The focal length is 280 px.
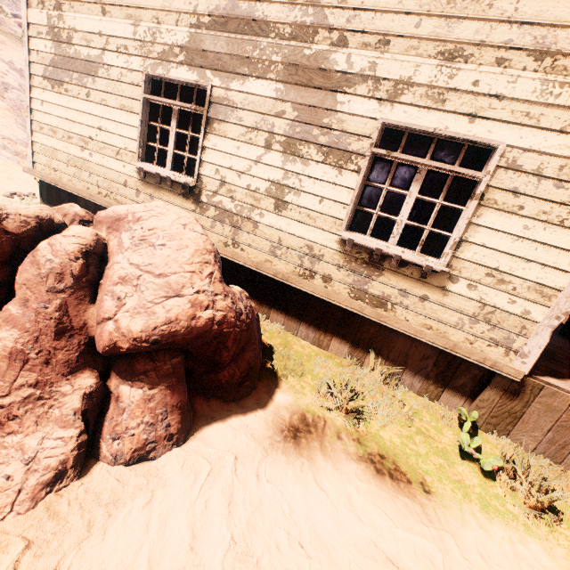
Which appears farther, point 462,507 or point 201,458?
point 462,507

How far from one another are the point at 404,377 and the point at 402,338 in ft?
2.00

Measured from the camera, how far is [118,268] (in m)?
2.53

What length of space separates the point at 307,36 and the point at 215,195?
2.49 meters

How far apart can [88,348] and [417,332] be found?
3720mm

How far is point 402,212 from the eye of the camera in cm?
371

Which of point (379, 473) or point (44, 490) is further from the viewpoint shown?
point (379, 473)

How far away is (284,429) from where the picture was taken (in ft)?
9.93

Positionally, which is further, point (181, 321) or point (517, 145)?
point (517, 145)

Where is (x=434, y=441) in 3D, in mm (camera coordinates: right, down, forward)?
(1801, 1887, 3441)

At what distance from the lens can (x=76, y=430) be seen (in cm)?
216

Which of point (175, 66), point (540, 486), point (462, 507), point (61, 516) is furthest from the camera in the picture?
point (175, 66)

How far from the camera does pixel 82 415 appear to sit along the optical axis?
222cm

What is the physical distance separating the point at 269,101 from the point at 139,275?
313 cm

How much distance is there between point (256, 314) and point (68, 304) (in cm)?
201

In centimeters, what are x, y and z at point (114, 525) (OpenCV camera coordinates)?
(-115, 162, 192)

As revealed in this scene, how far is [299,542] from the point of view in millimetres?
2113

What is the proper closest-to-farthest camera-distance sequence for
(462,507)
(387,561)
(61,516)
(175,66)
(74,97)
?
(61,516), (387,561), (462,507), (175,66), (74,97)

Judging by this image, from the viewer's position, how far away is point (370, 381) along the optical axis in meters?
4.12

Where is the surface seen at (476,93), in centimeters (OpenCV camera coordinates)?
(210, -210, 312)

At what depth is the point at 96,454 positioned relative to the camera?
227 centimetres

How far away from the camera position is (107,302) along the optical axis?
2363 mm

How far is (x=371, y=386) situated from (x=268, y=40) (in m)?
5.01
